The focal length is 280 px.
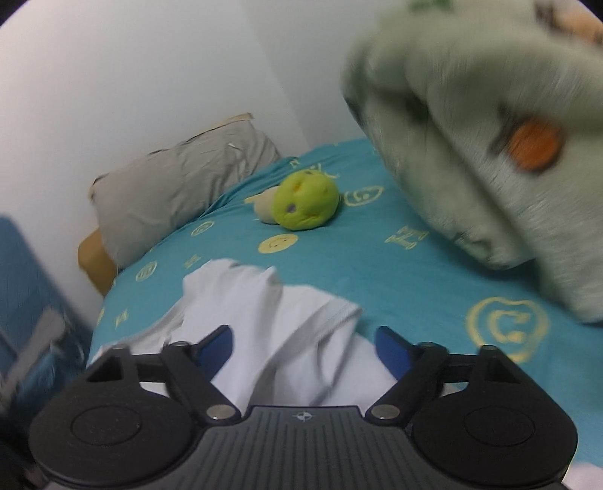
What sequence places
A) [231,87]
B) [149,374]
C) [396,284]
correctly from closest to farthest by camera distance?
[149,374]
[396,284]
[231,87]

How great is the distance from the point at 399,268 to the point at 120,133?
1076mm

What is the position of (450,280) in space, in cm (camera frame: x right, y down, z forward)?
(12.3, 1.5, 21.5)

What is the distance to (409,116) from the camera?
0.233 metres

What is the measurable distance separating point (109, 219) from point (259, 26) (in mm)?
1014

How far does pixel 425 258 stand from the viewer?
0.256 meters

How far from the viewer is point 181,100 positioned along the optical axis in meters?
0.898

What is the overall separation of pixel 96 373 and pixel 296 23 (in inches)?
46.79

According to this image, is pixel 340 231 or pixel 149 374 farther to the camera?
pixel 340 231

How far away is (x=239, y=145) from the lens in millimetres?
851

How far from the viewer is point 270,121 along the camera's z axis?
1.118 metres

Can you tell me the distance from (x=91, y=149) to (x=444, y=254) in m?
1.138

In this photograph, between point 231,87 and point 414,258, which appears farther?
point 231,87

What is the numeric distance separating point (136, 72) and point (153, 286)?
0.909 meters

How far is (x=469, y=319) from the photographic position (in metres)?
0.173

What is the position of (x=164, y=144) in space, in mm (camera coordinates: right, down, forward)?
(-536, -449, 912)

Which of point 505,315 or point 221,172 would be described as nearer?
point 505,315

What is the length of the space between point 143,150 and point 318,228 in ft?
2.835

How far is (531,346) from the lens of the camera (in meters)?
0.128

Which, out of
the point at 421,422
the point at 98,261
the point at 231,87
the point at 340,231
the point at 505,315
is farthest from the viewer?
the point at 231,87

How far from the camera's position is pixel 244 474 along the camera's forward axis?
0.040m

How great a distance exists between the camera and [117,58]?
0.697 m

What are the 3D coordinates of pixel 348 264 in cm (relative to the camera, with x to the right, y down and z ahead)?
(4.7, 0.2, 29.6)
